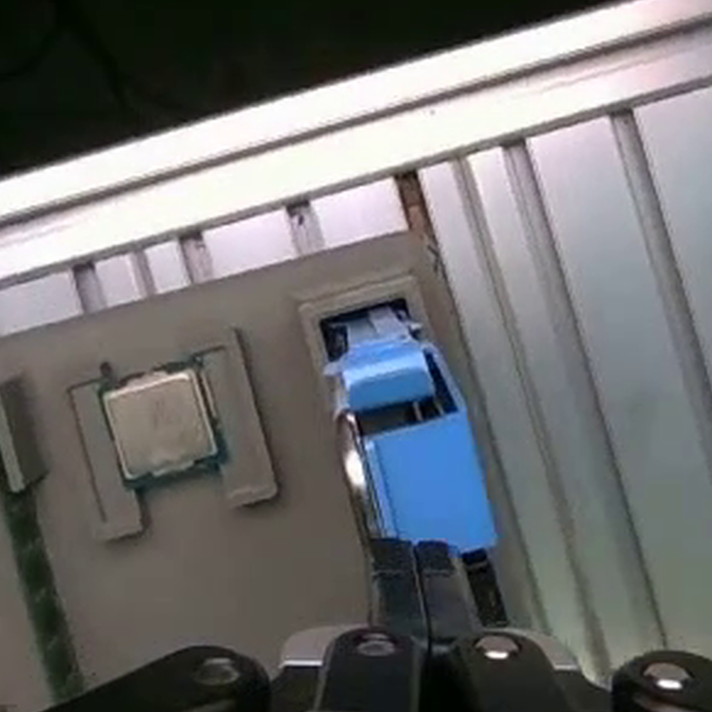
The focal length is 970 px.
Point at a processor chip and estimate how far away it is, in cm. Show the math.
Position in the image: (160, 414)
Opposite edges: (149, 375), (173, 473)
Span in pixels = √((173 - 149)² + (473 - 375)²) = 101 px
Real span ≈ 3.4 cm
Distance = focal length × real span / span in pixels = 970 × 3.4 / 101 = 32.7 cm
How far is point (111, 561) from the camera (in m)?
0.335
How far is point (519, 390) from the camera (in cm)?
34.5
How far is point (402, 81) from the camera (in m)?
0.346
